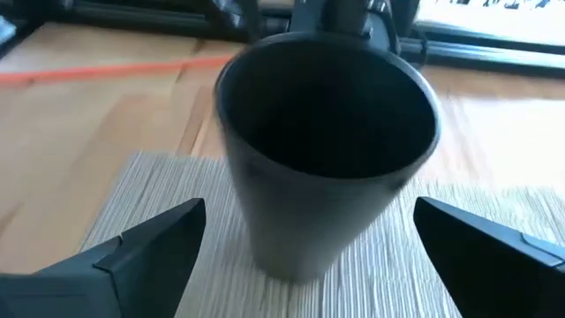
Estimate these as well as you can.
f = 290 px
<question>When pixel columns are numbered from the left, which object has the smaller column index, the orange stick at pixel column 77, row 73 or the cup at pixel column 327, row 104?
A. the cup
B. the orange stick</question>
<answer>B.</answer>
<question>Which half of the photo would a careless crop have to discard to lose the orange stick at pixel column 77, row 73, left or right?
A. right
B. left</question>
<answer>B.</answer>
